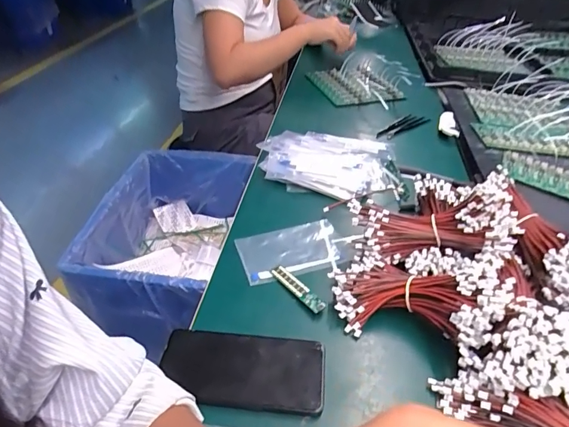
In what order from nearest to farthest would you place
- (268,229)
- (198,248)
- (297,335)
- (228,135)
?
(297,335) < (268,229) < (198,248) < (228,135)

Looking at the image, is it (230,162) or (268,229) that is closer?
(268,229)

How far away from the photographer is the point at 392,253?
0.464 m

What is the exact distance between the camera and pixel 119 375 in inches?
10.14

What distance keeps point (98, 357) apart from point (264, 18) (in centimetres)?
87.8

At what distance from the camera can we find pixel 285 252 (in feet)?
1.682

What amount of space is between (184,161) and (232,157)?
0.397ft

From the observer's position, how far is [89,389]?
0.250 metres

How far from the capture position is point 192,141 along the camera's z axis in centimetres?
105.4

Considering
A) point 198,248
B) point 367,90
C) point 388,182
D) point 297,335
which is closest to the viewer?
point 297,335

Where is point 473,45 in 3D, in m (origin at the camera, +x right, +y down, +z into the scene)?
(0.470, -0.417, 1.020)

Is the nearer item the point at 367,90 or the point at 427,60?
the point at 367,90

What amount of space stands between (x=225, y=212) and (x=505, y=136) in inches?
24.72

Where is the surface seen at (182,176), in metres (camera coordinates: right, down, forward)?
(-0.245, -0.090, 0.986)

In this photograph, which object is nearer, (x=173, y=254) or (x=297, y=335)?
(x=297, y=335)

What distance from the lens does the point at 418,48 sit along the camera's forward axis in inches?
40.29

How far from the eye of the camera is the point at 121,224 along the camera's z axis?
836mm

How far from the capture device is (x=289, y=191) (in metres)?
0.614

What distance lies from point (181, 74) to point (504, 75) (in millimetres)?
726

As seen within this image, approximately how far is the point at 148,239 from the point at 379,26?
38.44 inches

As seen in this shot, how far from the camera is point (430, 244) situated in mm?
462

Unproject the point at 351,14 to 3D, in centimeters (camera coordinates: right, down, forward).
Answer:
(21.9, -64.8, 133.9)

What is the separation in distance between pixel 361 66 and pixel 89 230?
0.700 metres
